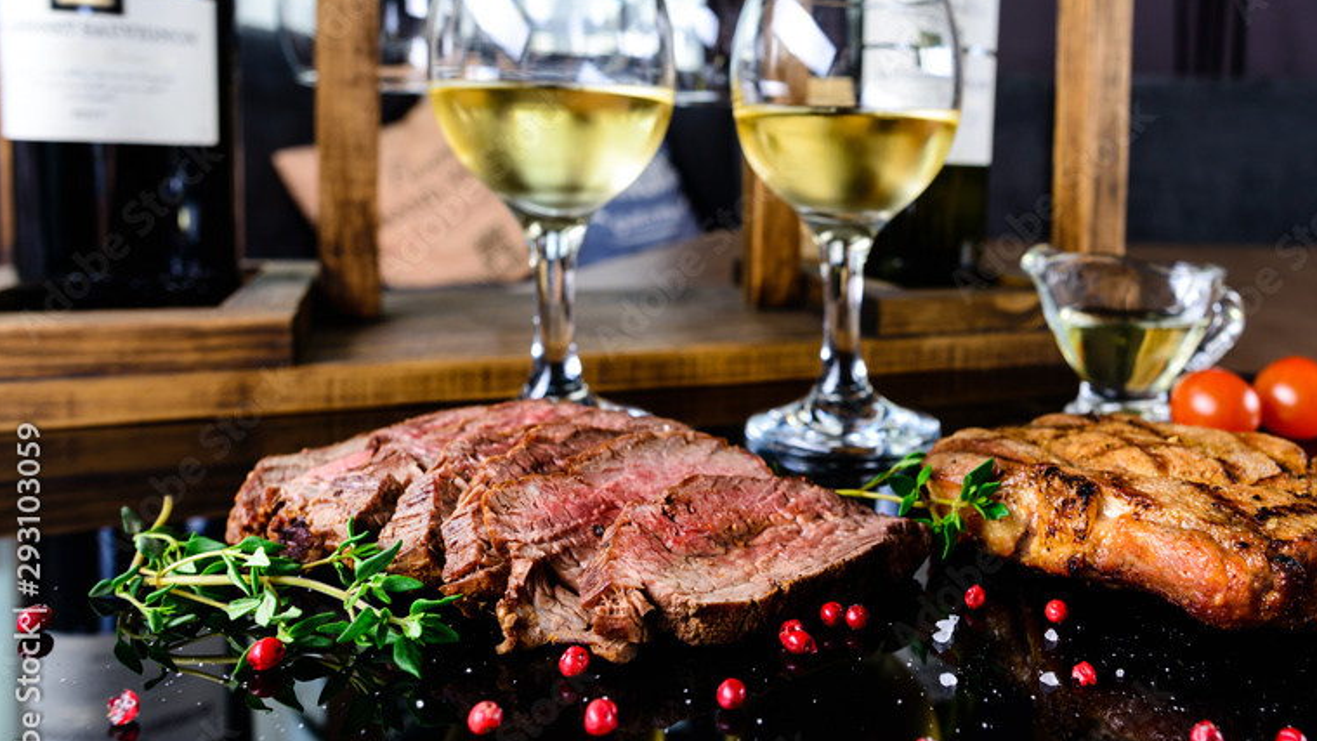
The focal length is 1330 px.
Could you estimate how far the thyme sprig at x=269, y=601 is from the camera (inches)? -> 11.9
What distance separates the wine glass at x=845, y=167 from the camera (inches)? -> 18.3
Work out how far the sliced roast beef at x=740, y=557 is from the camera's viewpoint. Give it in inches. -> 12.9
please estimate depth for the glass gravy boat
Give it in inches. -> 20.1
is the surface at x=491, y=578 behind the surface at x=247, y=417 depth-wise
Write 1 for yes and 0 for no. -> 0
